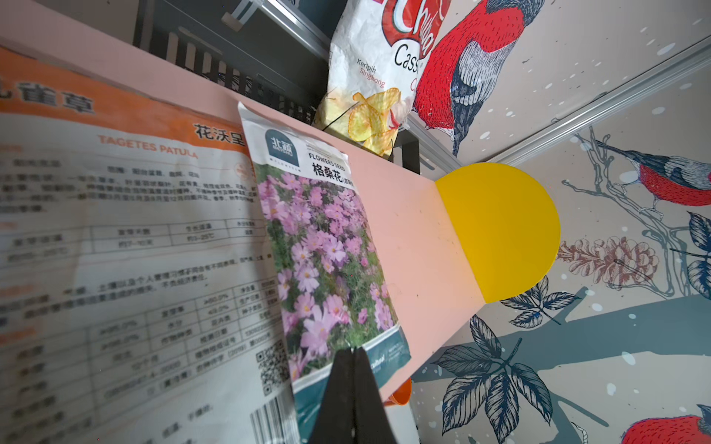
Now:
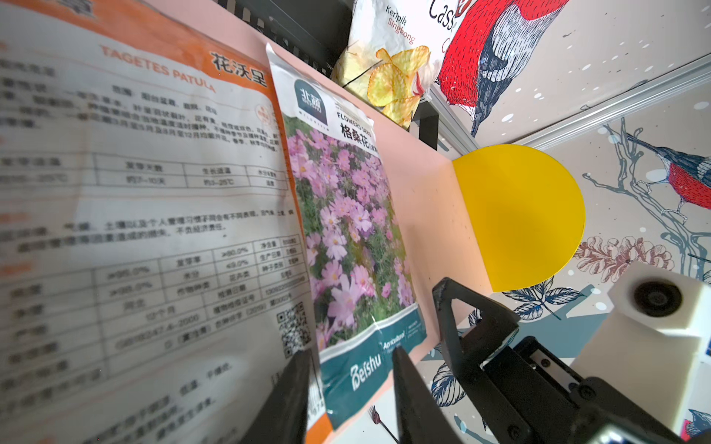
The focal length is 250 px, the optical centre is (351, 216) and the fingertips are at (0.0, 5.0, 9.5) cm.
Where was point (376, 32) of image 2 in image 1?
[351, 80]
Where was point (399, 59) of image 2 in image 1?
[373, 100]
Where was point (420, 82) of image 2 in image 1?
[394, 117]
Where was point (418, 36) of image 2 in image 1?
[387, 80]
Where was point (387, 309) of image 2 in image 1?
[363, 335]
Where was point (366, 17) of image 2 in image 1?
[341, 69]
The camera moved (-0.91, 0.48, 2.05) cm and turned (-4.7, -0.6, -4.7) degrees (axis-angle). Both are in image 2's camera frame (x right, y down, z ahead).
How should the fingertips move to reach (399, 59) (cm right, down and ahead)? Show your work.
In image 1: (373, 100)
Lens distortion: small
Without the rotation = (373, 100) rotated by (4.7, 0.6, 4.7) degrees = (387, 76)
Disparity in y = 76 - 59 = 17 px
Pixels from centre = 76 - 216 = -140 px
Depth = (focal length · move down - pixels from centre · move ahead) / disparity = (250 · 0.48 - (-140) · 2.05) / 17 = (120 - (-287)) / 17 = 407 / 17 = 23.9 cm
Right of the camera ≈ 4.6 cm
Down from the camera ≈ -14.2 cm
From the fingertips = (right, down, depth) - fingertips = (4.6, -14.2, 23.9) - (0.0, 5.0, 9.5) = (4.6, -19.2, 14.4) cm
Would closing now pinch that exact spot? no
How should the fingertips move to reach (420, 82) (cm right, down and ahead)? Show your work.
In image 1: (394, 117)
Lens distortion: small
Without the rotation = (394, 117) rotated by (4.7, 0.6, 4.7) degrees = (407, 96)
Disparity in y = 96 - 82 = 14 px
Pixels from centre = 96 - 216 = -120 px
Depth = (focal length · move down - pixels from centre · move ahead) / disparity = (250 · 0.48 - (-120) · 2.05) / 14 = (120 - (-246)) / 14 = 366 / 14 = 26.1 cm
Right of the camera ≈ 7.2 cm
Down from the camera ≈ -13.2 cm
From the fingertips = (right, down, depth) - fingertips = (7.2, -13.2, 26.1) - (0.0, 5.0, 9.5) = (7.2, -18.2, 16.6) cm
Would closing now pinch that exact spot? no
